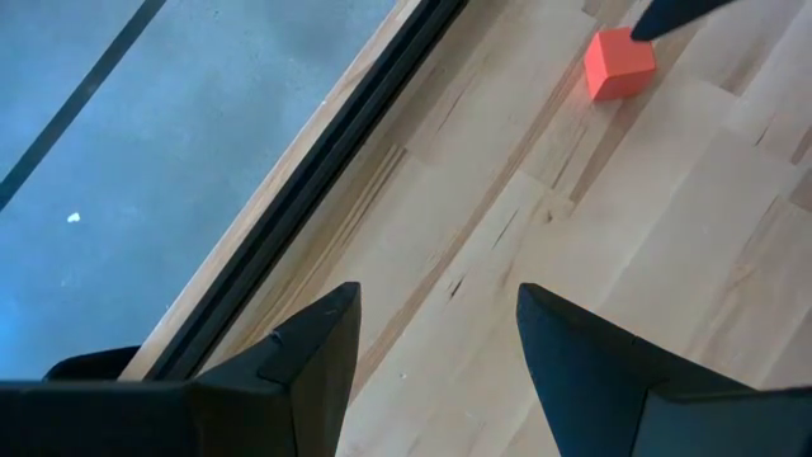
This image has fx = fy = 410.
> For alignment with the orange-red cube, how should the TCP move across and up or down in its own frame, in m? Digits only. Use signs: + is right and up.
+0.113, +0.069
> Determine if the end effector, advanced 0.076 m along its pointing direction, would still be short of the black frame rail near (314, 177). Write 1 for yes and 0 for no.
1
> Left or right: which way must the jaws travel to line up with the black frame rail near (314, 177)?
left
